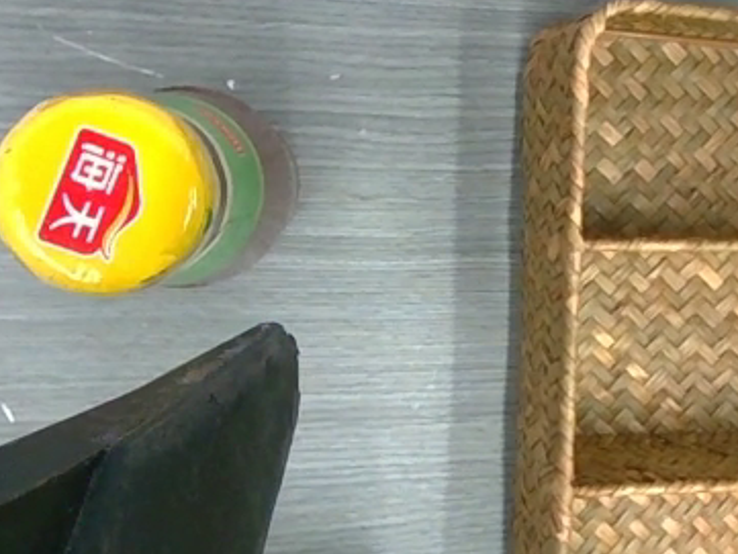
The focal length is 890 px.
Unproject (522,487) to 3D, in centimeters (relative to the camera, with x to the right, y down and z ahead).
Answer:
(5.7, 7.8, 32.6)

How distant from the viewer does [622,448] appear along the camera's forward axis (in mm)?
340

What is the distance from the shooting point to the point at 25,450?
101 millimetres

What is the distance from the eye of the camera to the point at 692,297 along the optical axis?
1.144 feet

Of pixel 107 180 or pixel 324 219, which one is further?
pixel 324 219

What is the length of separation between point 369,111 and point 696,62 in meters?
0.13

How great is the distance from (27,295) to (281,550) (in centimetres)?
12.9

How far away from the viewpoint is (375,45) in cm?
33.3

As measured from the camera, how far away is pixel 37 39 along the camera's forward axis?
1.075 feet

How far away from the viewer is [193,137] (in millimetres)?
153

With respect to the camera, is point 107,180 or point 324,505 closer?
point 107,180

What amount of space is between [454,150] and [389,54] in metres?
0.04

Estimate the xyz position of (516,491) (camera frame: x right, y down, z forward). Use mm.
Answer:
(57, 81, 335)

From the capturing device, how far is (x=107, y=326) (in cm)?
34.0

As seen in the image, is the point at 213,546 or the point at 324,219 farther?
the point at 324,219

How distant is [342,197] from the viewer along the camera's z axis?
33.8 cm
